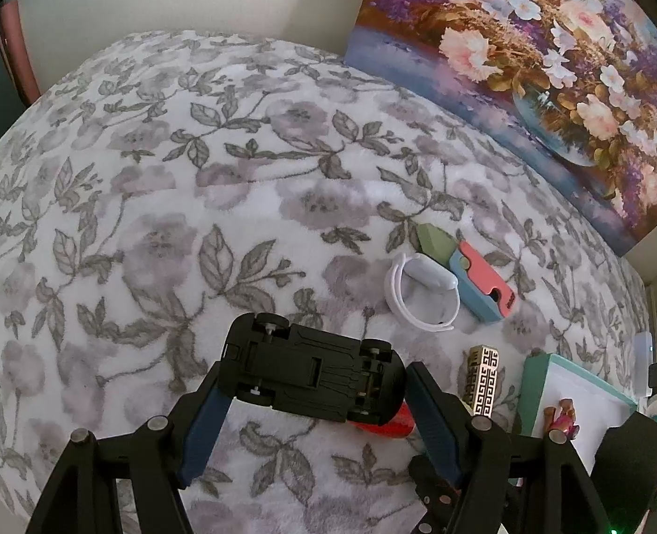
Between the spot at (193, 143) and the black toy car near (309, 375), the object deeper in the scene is the spot at (193, 143).
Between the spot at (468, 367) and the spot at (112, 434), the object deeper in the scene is the spot at (468, 367).
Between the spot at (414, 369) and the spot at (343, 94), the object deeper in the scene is the spot at (343, 94).
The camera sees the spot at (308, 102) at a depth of 28.0cm.
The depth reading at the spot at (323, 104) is 28.3cm.
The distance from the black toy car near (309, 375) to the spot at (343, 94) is 31.8cm.
